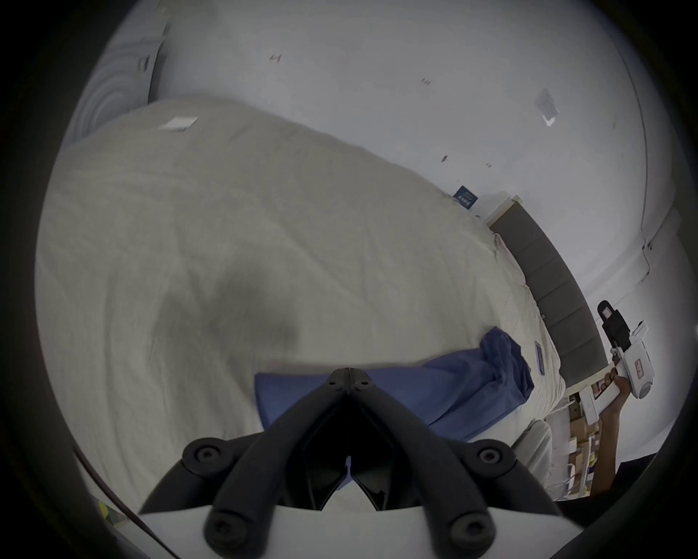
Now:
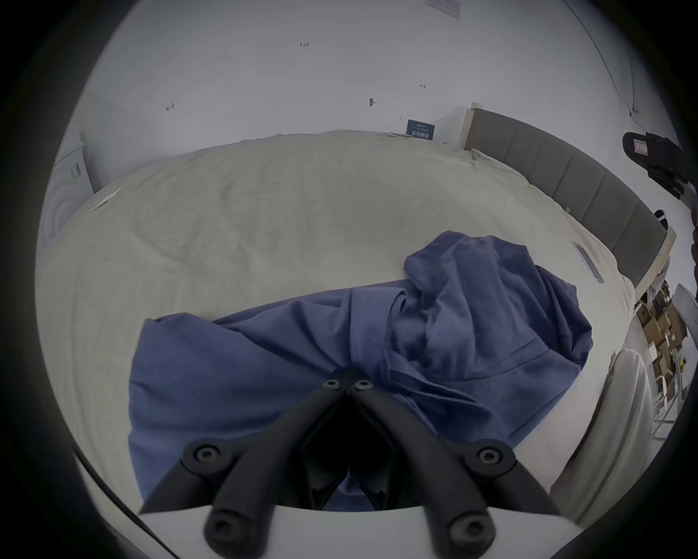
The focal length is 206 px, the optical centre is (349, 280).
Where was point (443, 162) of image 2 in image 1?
[478, 247]
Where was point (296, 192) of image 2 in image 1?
[414, 263]
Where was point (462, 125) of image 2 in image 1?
[497, 207]
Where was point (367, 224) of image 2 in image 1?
[449, 309]
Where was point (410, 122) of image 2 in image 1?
[462, 188]
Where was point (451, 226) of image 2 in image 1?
[479, 320]
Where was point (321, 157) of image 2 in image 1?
[413, 217]
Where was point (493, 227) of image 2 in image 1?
[496, 323]
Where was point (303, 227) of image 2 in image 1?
[425, 302]
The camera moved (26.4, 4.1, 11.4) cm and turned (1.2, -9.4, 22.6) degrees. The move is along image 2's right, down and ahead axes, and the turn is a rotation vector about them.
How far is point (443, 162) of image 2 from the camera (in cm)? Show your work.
Same point in image 1: (478, 247)
Lens distortion: too large to triangulate
Depth by eye ~ 56.3 cm
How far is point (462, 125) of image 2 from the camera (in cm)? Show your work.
Same point in image 1: (497, 207)
Lens distortion: too large to triangulate
Depth by eye ~ 88.9 cm
